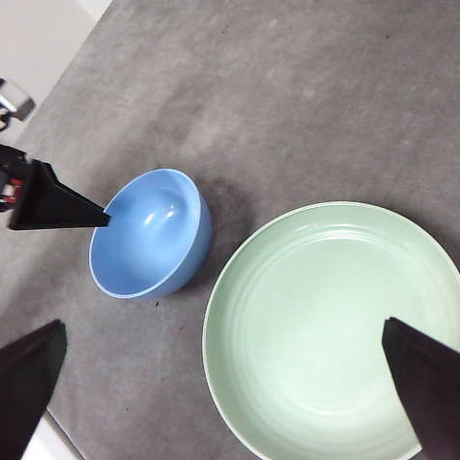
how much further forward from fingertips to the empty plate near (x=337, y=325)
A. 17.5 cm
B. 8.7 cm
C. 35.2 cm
A
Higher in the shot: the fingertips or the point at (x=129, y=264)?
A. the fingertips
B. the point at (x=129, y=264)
B
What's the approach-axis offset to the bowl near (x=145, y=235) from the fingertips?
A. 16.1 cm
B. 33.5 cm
B
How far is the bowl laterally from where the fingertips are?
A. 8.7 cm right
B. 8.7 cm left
B
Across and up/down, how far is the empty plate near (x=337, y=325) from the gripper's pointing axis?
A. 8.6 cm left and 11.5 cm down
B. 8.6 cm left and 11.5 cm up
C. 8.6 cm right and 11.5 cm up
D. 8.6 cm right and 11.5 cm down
D
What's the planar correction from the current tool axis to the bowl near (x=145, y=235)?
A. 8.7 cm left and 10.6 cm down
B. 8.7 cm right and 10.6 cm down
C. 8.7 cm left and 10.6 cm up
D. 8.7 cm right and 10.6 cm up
A
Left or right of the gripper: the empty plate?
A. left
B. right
B
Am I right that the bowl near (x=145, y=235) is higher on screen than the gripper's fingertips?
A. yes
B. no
A
